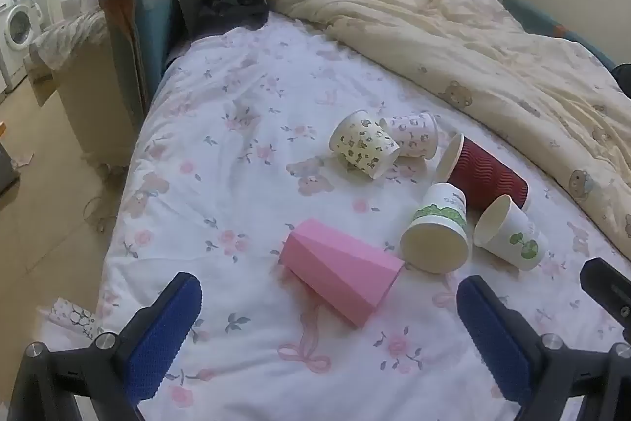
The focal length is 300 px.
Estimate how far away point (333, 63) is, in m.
0.587
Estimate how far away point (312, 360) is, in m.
0.225
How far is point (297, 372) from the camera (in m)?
0.214
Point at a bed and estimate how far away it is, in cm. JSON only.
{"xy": [237, 365], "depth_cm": 20.8}
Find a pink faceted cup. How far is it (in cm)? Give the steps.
Pixel: (341, 270)
Endpoints: (318, 294), (355, 238)
Apparent span = sqrt((355 - 318)^2 + (294 - 238)^2) = 67 px
Actual span: about 5.7 cm
Depth = focal length * actual span / apparent span = 300 * 5.7 / 67 = 25.5 cm
